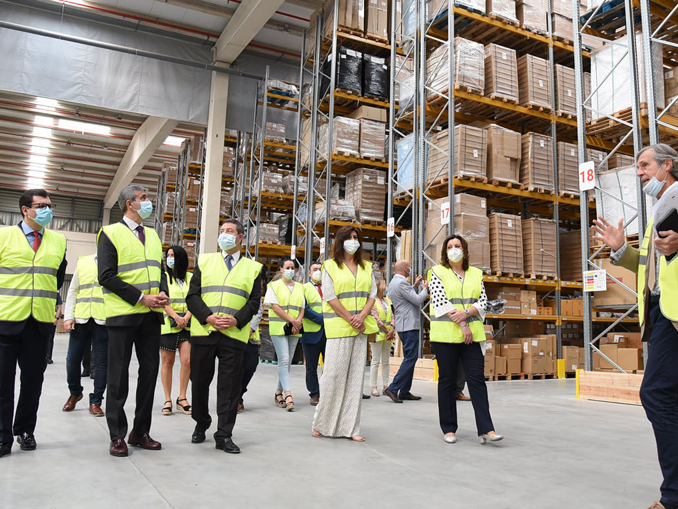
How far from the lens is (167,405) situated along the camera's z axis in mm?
6248

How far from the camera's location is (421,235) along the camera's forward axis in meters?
10.7

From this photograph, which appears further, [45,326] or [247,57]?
[247,57]

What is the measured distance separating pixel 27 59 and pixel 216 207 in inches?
252

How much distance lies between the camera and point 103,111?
22561 millimetres

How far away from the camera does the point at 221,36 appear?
18325mm

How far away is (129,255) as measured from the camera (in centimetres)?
432

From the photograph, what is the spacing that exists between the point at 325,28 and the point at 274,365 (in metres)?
8.23

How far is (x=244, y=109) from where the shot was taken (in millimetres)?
19052

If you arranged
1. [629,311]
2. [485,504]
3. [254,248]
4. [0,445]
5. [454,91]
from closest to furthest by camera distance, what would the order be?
[485,504]
[0,445]
[629,311]
[454,91]
[254,248]

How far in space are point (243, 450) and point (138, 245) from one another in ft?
5.53

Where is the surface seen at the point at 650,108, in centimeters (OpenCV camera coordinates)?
(403, -189, 736)

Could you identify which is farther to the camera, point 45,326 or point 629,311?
point 629,311

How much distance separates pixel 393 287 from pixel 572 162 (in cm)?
600

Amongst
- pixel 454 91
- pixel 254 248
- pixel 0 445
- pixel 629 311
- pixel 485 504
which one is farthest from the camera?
pixel 254 248

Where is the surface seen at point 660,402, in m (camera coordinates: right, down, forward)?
(1.54, 0.71, 2.72)

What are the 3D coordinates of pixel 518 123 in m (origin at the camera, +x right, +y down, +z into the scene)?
(3.84, -2.79, 12.36)

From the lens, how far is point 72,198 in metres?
37.7

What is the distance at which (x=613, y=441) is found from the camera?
480 cm

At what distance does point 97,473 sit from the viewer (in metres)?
3.65

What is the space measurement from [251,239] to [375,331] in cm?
1208

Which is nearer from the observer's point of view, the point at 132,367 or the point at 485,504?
the point at 485,504

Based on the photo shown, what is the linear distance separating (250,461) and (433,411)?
312 centimetres
